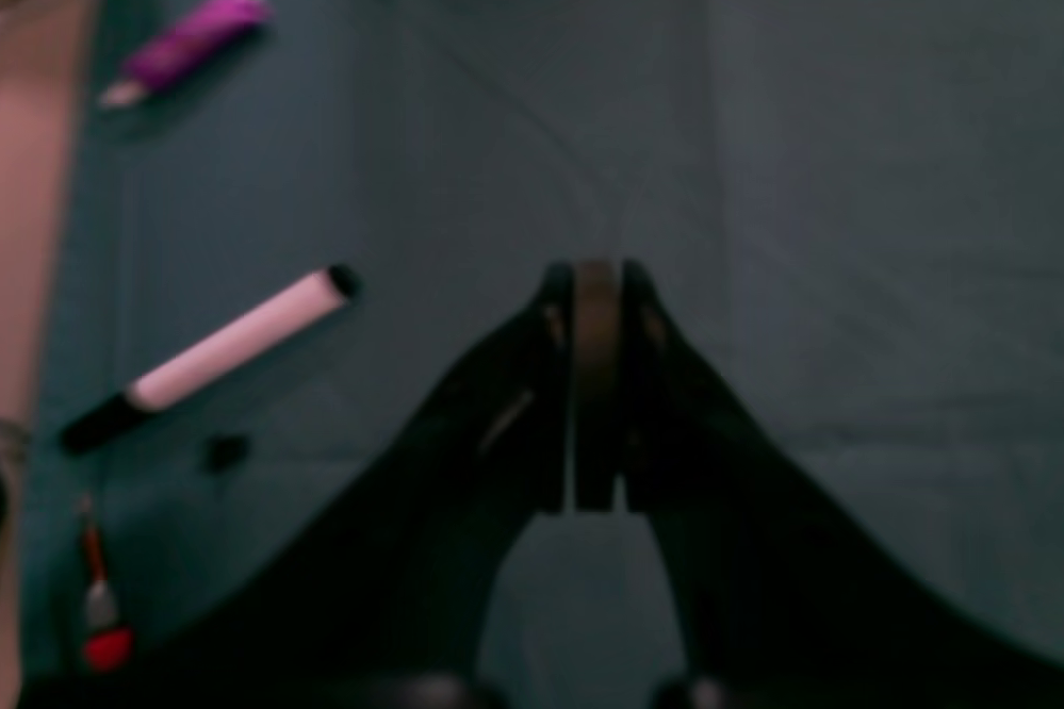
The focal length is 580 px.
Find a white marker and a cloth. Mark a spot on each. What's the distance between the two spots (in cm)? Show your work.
White marker: pixel (322, 293), depth ~ 23.6 cm
Cloth: pixel (833, 135), depth ~ 21.9 cm
Gap across the image ~ 21.0 cm
Depth gap = 23.6 - 21.9 = 1.7 cm
Straight-line distance = sqrt(gap across the image**2 + depth gap**2) = sqrt(21.0**2 + 1.7**2) = 21.1 cm
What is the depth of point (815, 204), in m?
0.22
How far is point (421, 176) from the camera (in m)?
0.25
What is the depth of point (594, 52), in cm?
24.1
